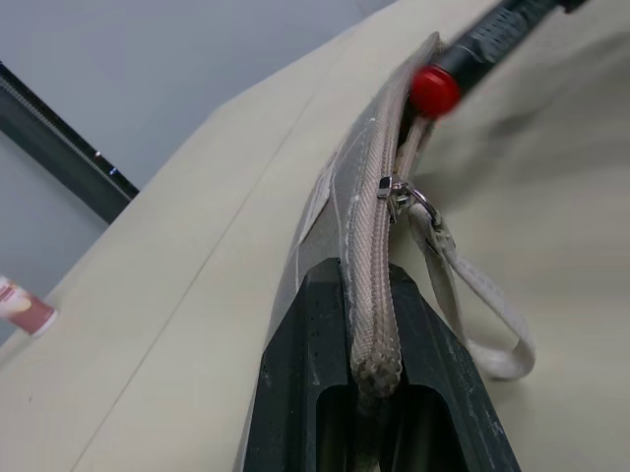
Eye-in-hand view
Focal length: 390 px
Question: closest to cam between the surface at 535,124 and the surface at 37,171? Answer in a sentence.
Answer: It's the surface at 535,124.

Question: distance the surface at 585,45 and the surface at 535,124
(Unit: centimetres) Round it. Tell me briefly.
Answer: Roughly 7 cm.

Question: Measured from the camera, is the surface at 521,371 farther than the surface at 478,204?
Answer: No.

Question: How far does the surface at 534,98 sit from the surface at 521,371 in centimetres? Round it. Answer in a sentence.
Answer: My estimate is 17 cm.

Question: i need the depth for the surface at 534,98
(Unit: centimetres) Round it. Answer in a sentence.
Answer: It's about 22 cm away.

